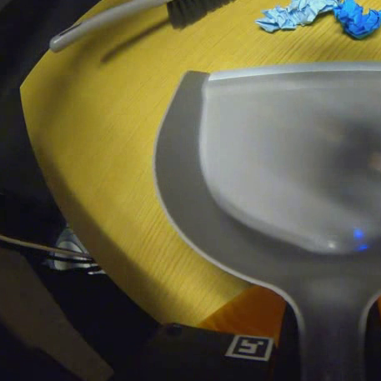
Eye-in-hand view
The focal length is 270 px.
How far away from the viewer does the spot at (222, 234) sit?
15.5cm
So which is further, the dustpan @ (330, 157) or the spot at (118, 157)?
the spot at (118, 157)
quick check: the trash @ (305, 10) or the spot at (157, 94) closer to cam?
the trash @ (305, 10)
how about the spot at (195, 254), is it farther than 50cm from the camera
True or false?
false
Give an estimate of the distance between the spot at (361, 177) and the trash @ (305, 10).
18.2cm
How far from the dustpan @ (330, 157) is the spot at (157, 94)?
18.4cm
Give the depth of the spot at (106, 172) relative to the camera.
26.8cm
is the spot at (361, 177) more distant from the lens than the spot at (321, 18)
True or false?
false
